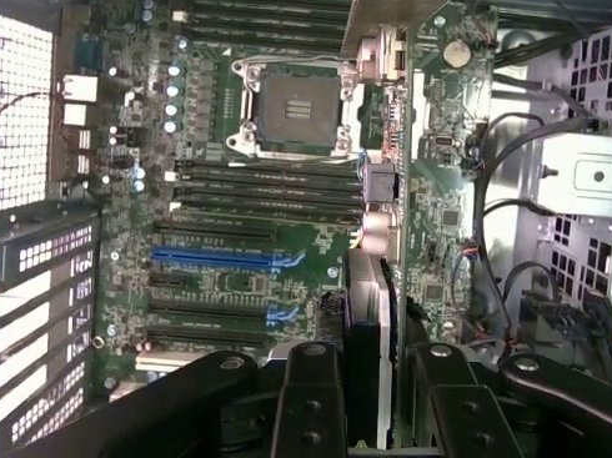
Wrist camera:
How wide is the CPU socket, for grasping purposes? No need to be exact.
9 cm
